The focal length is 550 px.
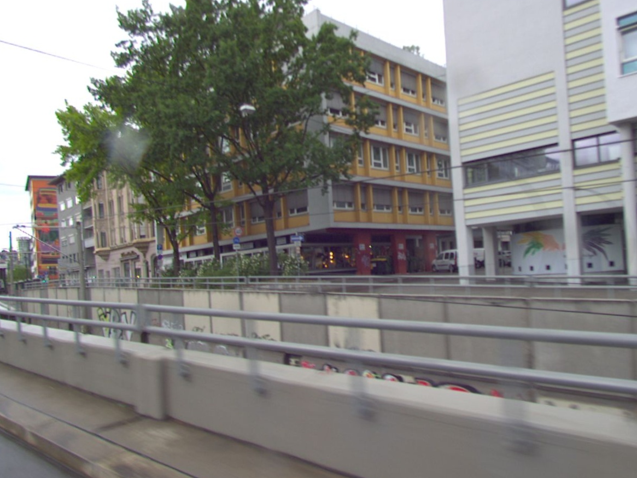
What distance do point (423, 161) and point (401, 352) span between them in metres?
36.0

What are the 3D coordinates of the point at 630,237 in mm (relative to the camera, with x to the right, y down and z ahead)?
(11260, -51, 19422)

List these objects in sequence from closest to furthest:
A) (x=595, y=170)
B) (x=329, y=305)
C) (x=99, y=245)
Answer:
(x=329, y=305)
(x=595, y=170)
(x=99, y=245)

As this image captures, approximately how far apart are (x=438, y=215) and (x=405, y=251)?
20.5 feet

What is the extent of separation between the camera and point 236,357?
18.1m

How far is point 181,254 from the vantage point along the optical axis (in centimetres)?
5443

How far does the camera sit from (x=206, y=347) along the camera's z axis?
1949 cm

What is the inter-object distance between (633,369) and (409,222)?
118 ft

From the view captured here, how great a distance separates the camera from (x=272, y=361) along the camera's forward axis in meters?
16.7

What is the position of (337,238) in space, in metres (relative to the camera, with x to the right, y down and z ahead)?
(1.65, -0.02, 48.01)

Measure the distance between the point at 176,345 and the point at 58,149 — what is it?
28.7 m

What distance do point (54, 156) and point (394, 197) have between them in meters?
27.0

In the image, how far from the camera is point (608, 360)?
9.92 m

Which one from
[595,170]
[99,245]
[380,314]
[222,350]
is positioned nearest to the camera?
[380,314]

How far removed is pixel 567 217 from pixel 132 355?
66.5 ft

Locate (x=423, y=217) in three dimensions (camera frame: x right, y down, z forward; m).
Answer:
(9.09, -1.80, 47.13)

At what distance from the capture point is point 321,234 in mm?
42697

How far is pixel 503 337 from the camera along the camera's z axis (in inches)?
445

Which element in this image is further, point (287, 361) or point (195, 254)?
point (195, 254)

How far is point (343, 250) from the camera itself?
45.2 meters

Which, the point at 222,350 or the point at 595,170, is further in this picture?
the point at 595,170

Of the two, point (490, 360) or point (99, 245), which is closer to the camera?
point (490, 360)

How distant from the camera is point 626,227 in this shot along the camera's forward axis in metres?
19.5
